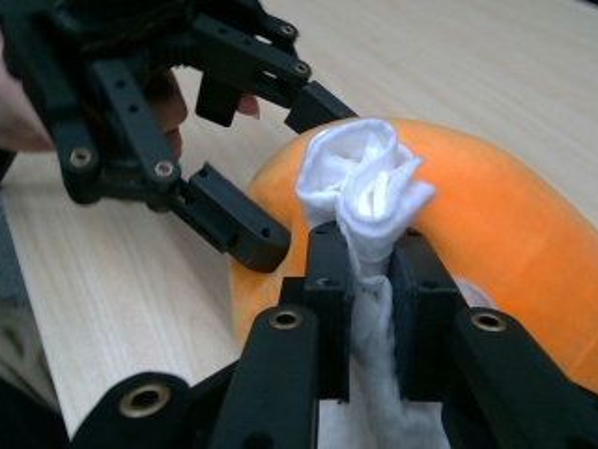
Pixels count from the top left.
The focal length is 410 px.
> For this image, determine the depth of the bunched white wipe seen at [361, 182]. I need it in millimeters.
Approx. 95 mm.
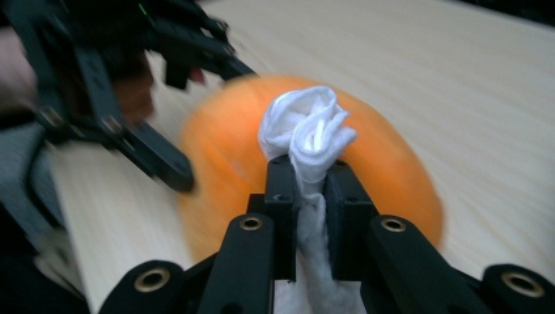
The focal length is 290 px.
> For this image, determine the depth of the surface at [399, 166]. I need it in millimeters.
Approx. 114 mm.
